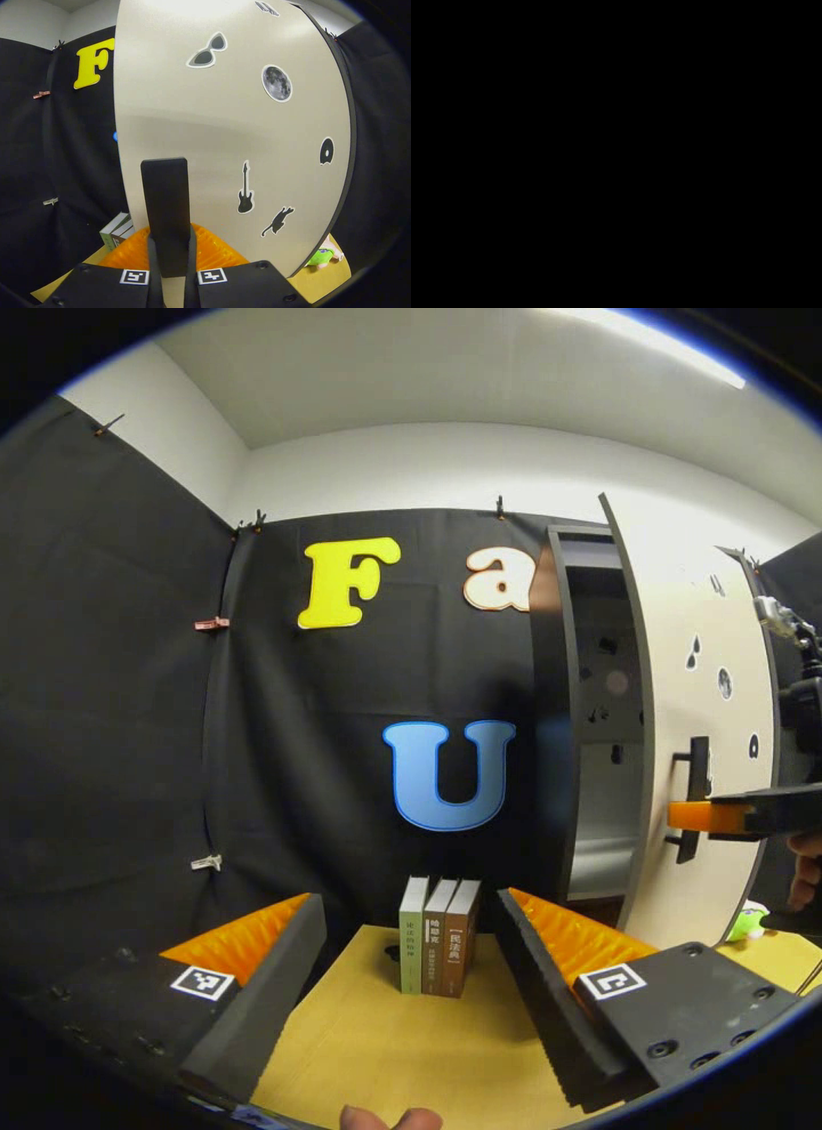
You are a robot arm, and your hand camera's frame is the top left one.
**Question:** how far is the cabinet door at (223, 113) from pixel (267, 94) in real life
Measure in centimetres. Format: JSON
**Answer:** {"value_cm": 5.0}

**Question:** Determine whether the cabinet door at (223, 113) is located at a distance greater than 9.7 cm from the camera. Format: JSON
**Answer:** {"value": true}

**Question:** Is pixel (78, 65) set back farther from the camera than pixel (267, 94)? Format: JSON
**Answer:** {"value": true}

**Question:** the depth at pixel (280, 71)? Measure in centimetres. Format: JSON
**Answer:** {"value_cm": 13.9}

**Question:** Range to pixel (98, 54)? Measure in centimetres. Format: JSON
**Answer:** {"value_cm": 57.2}

**Question:** Under 20 cm from the camera, pixel (138, 139)? Format: JSON
**Answer:** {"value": true}

**Question:** What's the distance to pixel (112, 205) from the camera position? Measure in centimetres. Format: JSON
**Answer:** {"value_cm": 71.0}

